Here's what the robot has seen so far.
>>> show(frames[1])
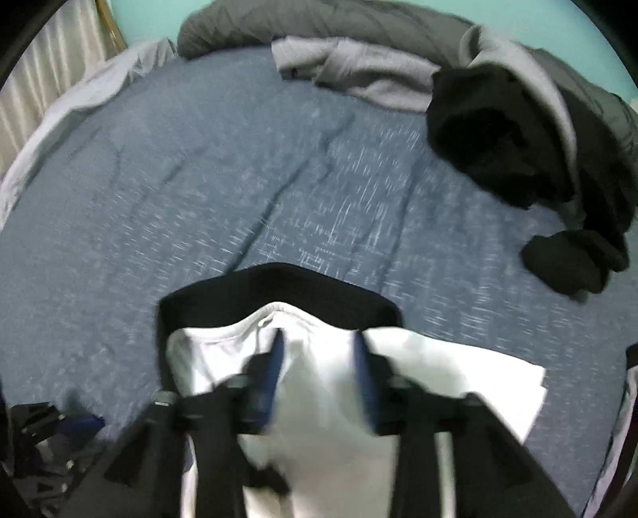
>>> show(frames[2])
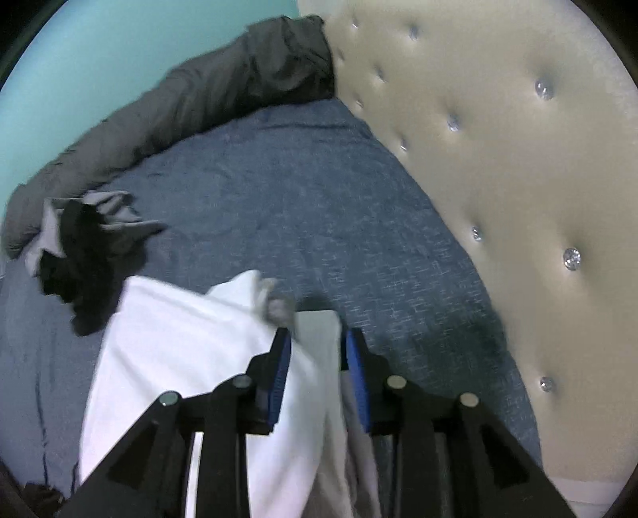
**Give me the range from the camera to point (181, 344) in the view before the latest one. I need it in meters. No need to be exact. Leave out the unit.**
0.15

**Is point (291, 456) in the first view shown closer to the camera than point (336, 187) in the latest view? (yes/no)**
yes

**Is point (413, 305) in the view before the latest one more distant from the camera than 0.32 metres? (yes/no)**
no

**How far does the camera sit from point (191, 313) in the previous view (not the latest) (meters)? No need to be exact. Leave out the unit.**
0.14

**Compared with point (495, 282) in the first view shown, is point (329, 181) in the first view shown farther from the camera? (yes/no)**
yes

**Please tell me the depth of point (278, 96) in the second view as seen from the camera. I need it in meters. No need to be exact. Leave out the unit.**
0.51

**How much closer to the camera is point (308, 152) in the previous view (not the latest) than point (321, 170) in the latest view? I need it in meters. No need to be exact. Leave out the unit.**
0.15

